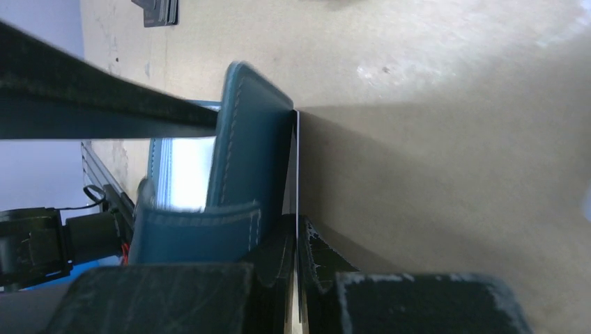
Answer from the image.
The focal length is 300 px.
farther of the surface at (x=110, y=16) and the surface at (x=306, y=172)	the surface at (x=110, y=16)
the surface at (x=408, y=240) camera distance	12 centimetres
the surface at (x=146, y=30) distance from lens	30 centimetres
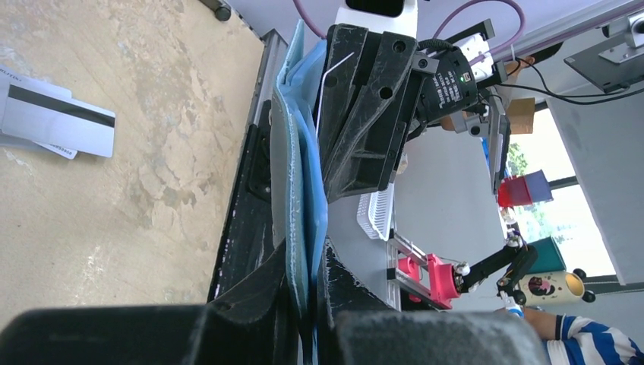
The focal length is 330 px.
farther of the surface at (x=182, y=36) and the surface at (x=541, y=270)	the surface at (x=541, y=270)
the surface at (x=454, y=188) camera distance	268 centimetres
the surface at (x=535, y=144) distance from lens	281 centimetres
